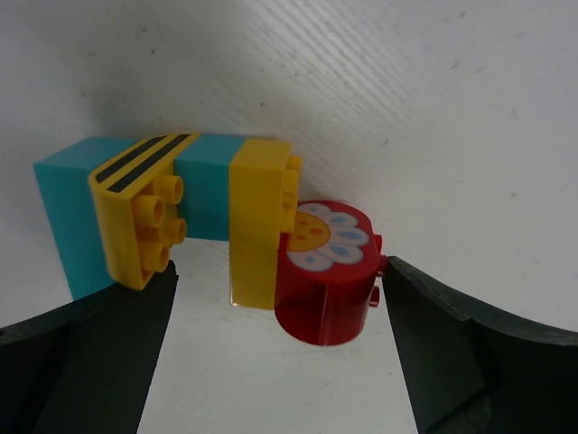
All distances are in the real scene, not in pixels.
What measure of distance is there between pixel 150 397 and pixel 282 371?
0.083 metres

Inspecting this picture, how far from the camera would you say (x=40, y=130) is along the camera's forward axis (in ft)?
0.440

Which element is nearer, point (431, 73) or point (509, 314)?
point (509, 314)

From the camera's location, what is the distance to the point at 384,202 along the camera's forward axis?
0.181 m

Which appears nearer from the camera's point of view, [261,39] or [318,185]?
[261,39]

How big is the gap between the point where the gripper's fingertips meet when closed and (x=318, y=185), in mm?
44

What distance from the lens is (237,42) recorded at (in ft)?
0.434

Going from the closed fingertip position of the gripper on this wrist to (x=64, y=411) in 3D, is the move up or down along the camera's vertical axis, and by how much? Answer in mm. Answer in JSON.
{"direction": "down", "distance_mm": 23}

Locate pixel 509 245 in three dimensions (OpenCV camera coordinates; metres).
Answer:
(0.132, 0.016, 0.214)

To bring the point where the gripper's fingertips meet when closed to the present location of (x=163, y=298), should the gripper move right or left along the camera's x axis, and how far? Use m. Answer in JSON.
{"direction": "left", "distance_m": 0.043}

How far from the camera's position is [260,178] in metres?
0.115

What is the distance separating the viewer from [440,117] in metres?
0.163

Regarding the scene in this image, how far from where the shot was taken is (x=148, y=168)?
107 millimetres

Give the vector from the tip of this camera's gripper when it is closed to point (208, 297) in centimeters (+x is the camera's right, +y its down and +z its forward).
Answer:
(-3.9, 2.2, 4.0)

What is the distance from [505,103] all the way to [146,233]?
166mm

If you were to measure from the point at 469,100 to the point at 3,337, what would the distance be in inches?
7.27

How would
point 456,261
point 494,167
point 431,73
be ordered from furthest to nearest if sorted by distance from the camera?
point 456,261, point 494,167, point 431,73

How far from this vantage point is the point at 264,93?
0.143 m

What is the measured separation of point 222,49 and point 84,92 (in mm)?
54

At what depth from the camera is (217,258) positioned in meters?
0.178

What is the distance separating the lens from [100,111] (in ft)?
0.442

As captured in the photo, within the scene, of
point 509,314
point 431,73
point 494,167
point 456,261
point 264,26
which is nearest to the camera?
point 509,314

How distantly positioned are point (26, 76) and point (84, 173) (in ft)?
0.170

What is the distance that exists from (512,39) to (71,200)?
7.20 inches

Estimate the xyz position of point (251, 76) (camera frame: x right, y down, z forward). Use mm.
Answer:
(-15, -56, 139)

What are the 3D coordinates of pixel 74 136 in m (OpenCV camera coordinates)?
(-0.084, -0.032, 0.137)

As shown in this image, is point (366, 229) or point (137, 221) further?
point (366, 229)
